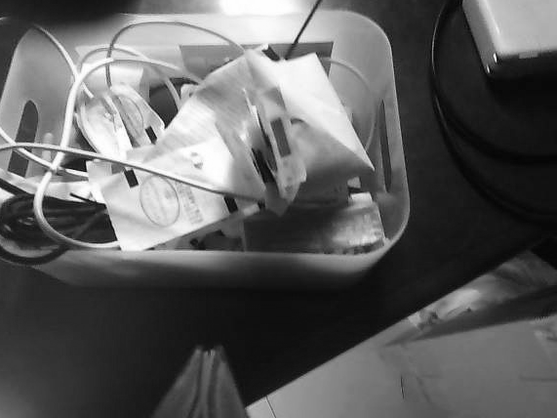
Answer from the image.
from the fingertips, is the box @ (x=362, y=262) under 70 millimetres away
no

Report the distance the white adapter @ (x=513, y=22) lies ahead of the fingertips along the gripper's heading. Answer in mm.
282 millimetres

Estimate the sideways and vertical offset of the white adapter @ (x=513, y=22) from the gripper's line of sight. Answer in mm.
right: 196 millimetres / up: 10 millimetres

